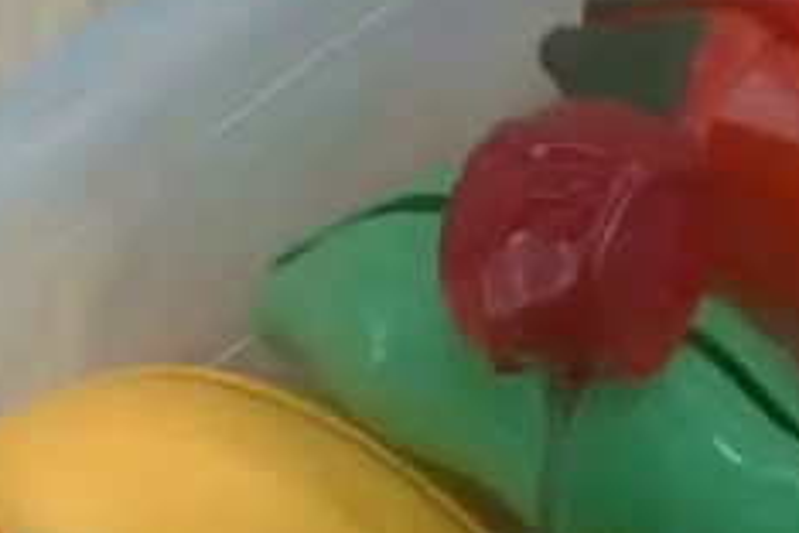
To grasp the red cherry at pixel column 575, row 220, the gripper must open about 23 millimetres.
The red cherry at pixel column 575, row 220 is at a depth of 91 millimetres.
